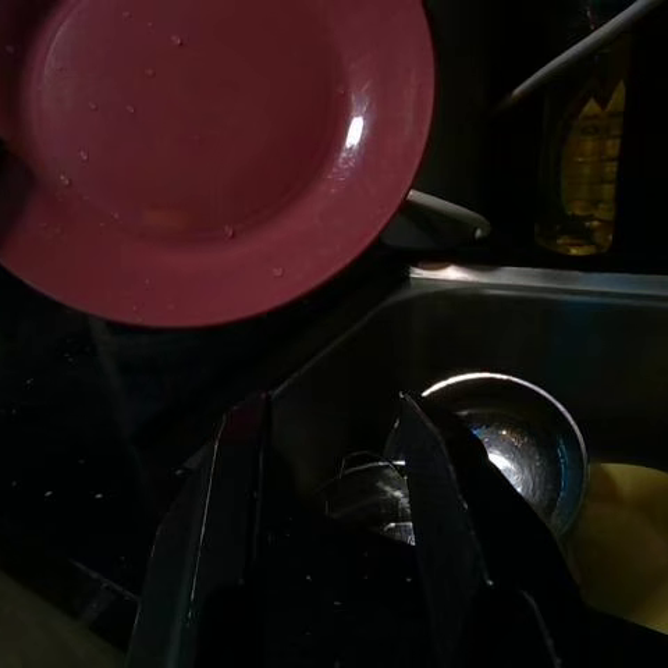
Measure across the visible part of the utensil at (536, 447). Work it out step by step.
True size ≈ 13.5 cm
Edge pixels: (466, 374), (582, 495)
Size in the image = √((582 − 466)² + (495 − 374)²) = 168 px
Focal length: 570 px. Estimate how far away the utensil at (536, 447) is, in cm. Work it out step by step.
Distance = focal length × true size / size in the image = 570 × 13.5 / 168 = 45.8 cm
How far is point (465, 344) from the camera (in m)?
0.532
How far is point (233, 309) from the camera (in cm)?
22.8
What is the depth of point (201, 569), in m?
0.067
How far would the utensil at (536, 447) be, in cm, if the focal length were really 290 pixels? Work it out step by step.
Distance = focal length × true size / size in the image = 290 × 13.5 / 168 = 23.3 cm
